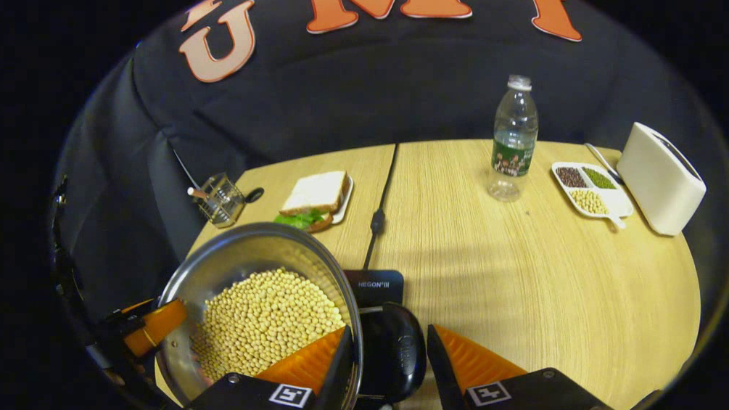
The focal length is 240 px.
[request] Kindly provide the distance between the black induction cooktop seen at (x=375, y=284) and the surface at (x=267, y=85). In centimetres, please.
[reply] Best guess: 63.2 centimetres.
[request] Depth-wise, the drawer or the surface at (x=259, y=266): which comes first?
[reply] No drawer in view, so I can't say.
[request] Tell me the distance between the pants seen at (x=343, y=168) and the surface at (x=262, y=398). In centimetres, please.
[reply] I can't find the pants in this picture.
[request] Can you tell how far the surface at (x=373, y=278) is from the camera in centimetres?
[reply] It's about 27.7 centimetres away.
